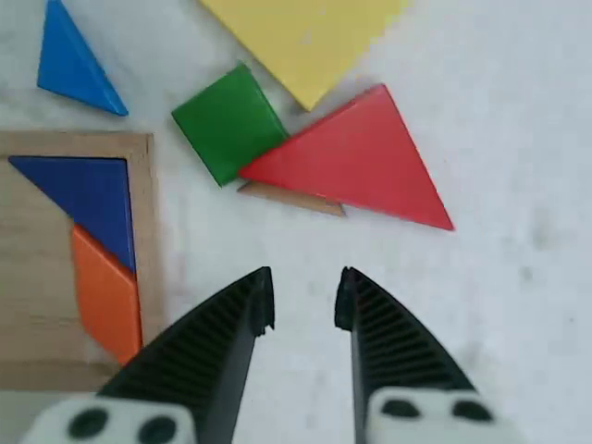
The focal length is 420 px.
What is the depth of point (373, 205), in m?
0.168
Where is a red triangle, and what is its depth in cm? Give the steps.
Position in the image: (356, 157)
Endpoints: (346, 204), (376, 86)
Apparent size = sqrt((376 - 346)**2 + (204 - 86)**2) = 122 px
Physical size ~ 4.6 cm
Distance from the camera = focal length * physical size / apparent size = 420 * 4.6 / 122 = 15.8 cm
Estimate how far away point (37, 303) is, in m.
0.196
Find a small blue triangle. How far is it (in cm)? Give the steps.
Position in the image: (70, 73)
Endpoints: (39, 87), (92, 54)
Apparent size = sqrt((92 - 39)**2 + (87 - 54)**2) = 62 px
Physical size ~ 2.4 cm
Distance from the camera = focal length * physical size / apparent size = 420 * 2.4 / 62 = 16.3 cm
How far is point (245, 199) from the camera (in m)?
0.181
